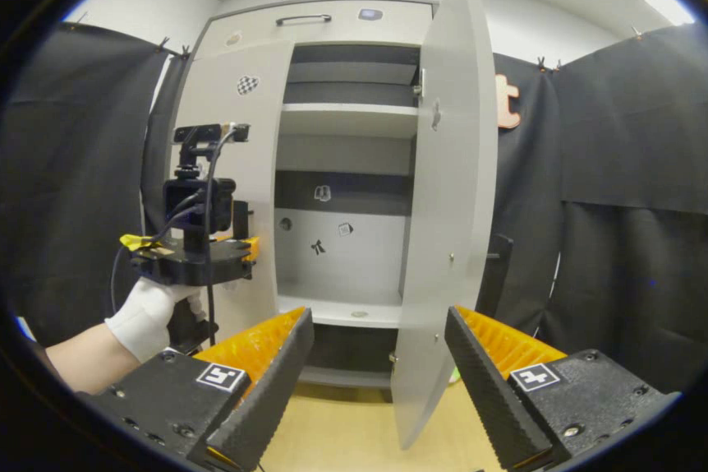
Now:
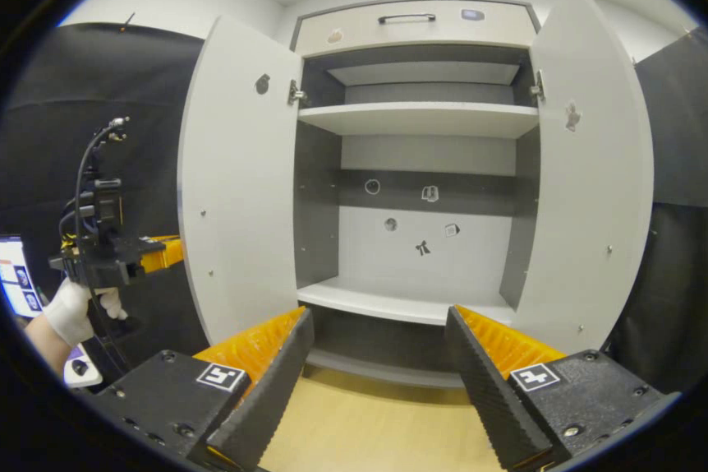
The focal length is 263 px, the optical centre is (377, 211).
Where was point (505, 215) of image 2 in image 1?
[398, 215]
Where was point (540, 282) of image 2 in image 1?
[414, 283]
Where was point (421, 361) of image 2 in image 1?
[326, 359]
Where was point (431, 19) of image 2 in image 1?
[327, 20]
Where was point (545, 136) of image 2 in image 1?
[421, 136]
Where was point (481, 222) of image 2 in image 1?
[375, 221]
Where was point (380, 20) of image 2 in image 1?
[278, 22]
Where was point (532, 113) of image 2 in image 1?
[411, 113]
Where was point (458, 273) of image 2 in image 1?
[355, 272]
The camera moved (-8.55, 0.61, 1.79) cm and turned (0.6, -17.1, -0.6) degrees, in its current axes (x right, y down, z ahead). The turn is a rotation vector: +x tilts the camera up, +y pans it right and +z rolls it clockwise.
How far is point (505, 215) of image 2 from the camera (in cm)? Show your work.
Match in image 1: (398, 215)
Lens distortion: too large to triangulate
Depth by eye: about 70.6 cm
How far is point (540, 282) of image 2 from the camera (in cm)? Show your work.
Match in image 1: (414, 283)
Lens distortion: too large to triangulate
Depth by eye: about 33.9 cm
